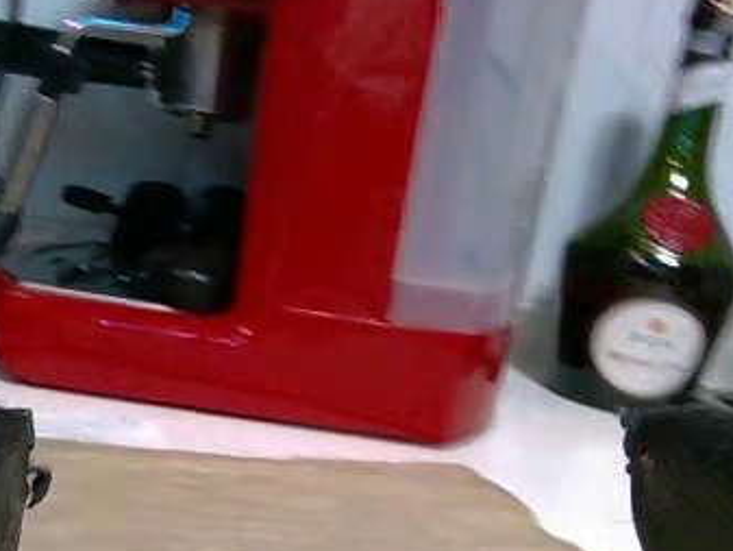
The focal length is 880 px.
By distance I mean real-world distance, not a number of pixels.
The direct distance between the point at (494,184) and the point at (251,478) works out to 16.2 cm.
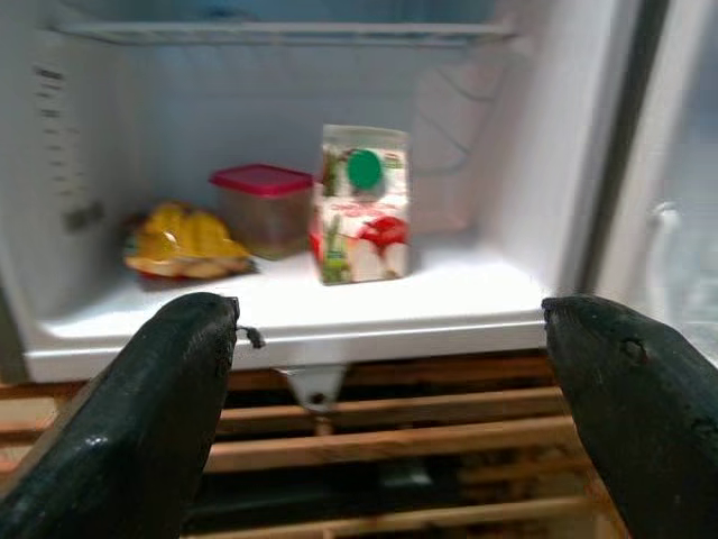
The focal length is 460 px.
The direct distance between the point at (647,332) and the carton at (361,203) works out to 28.0 cm.
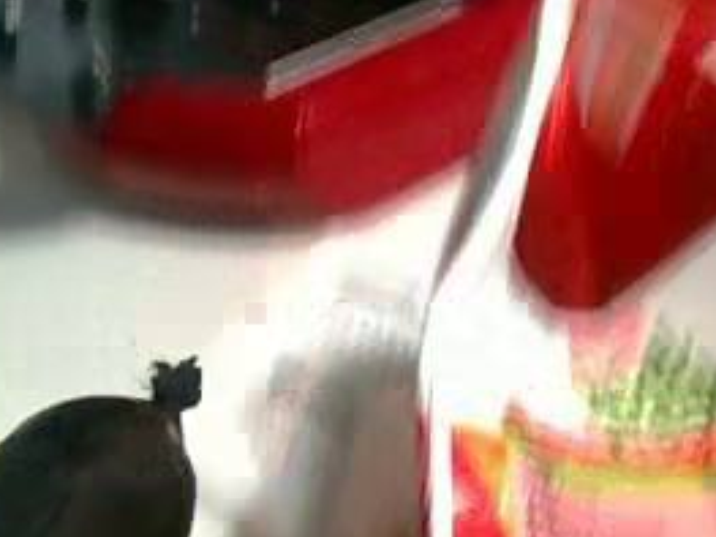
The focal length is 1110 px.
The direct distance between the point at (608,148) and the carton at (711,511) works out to 5.4 cm.
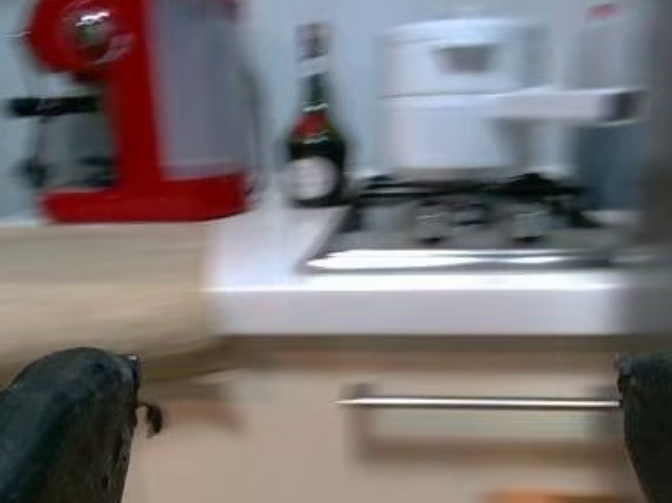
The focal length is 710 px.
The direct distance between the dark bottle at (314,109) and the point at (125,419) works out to 87.2 cm.
